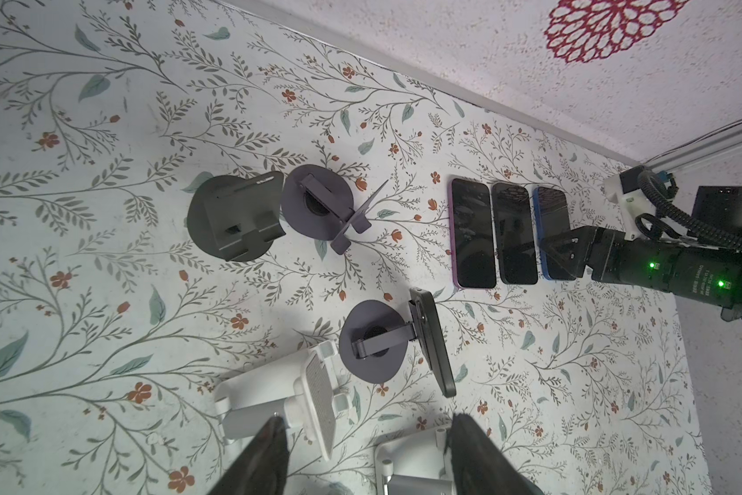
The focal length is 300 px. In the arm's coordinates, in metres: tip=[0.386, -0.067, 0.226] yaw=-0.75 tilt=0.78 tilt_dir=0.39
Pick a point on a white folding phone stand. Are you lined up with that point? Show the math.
White folding phone stand: pixel (299, 385)
Where the gripper would land if lowered vertically: (302, 381)
Offset right in the image ≈ 0.000 m
Offset up in the image ≈ -0.004 m
Image right, in the arm's axes = (cos(yaw), sin(yaw)) = (cos(-0.75), sin(-0.75)) = (0.732, -0.682)
Image up, in the arm's axes = (-sin(yaw), cos(yaw)) = (0.682, 0.732)
Move = offset right · image right + offset up · image up = 0.000 · (0.732, -0.682) + (-0.004) · (0.682, 0.732) = (-0.003, -0.003) m
Goal = tip + move = (0.386, -0.067) + (-0.003, -0.003) = (0.383, -0.070) m
Length of the move = √((-0.003)² + (-0.003)²) = 0.004 m
Lined up (within 0.02 m)? 0.004 < 0.02, so yes
